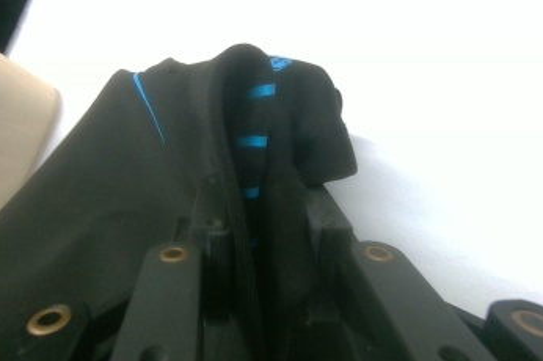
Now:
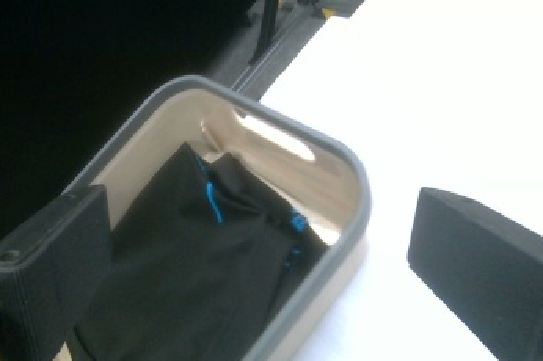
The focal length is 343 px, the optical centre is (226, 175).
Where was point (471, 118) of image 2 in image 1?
out of view
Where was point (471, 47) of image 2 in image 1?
out of view
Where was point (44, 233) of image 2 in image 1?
on the gripper
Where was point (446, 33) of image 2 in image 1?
out of view
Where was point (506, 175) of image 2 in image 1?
[152, 17]
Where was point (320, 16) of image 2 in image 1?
out of view
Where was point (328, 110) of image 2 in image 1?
[69, 21]
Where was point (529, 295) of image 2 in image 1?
on the gripper
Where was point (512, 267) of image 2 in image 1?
on the gripper
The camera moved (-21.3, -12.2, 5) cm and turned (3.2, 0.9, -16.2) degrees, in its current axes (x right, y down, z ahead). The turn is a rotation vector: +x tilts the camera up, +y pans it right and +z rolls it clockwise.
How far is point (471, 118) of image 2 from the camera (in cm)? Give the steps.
Same point in image 1: out of view, so can't triangulate
Estimated depth ≈ 25.3 cm
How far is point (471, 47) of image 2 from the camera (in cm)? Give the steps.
Same point in image 1: out of view, so can't triangulate
Estimated depth ≈ 28.0 cm
